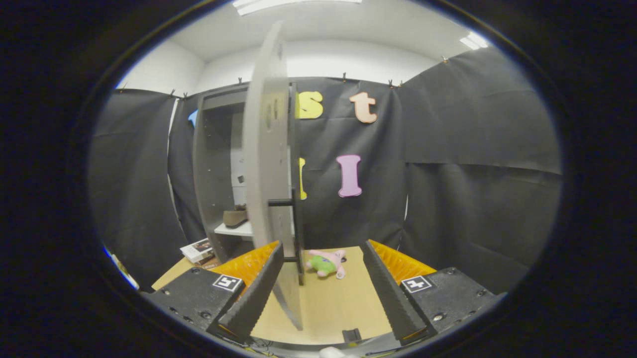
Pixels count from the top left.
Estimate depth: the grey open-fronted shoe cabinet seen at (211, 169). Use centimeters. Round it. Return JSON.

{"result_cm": 57}

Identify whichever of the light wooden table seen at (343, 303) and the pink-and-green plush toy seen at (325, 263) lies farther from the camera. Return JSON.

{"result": "pink-and-green plush toy"}

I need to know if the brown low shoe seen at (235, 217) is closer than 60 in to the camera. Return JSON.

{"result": true}

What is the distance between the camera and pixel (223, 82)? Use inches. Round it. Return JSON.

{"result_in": 34}

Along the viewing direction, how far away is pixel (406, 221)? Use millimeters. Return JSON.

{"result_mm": 1097}

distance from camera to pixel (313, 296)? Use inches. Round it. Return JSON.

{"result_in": 21}

